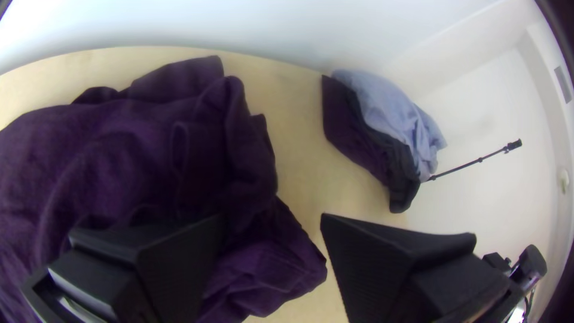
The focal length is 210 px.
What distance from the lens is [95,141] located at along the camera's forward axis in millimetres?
98

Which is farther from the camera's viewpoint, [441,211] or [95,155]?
[441,211]

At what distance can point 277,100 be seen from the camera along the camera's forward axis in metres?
0.298

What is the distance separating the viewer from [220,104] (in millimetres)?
124

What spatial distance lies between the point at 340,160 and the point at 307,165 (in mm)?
87

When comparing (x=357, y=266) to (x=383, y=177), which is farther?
(x=383, y=177)

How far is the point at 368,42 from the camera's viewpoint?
501 mm

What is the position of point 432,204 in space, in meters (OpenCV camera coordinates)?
(0.975, 0.240, 0.964)

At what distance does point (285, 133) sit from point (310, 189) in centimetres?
8.5

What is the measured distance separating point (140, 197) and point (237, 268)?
78mm

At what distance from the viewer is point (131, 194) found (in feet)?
0.331

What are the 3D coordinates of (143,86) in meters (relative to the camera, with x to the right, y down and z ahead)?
(-0.107, -0.066, 0.138)

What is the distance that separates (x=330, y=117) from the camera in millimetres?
339

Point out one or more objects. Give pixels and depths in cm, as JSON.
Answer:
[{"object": "t-shirt", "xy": [137, 137], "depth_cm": 11.2}]

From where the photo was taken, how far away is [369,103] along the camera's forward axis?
27.6 cm

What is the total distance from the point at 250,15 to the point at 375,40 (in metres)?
0.425

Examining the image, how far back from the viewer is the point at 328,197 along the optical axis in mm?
293

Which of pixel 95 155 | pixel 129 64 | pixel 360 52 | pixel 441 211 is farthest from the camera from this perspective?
pixel 441 211
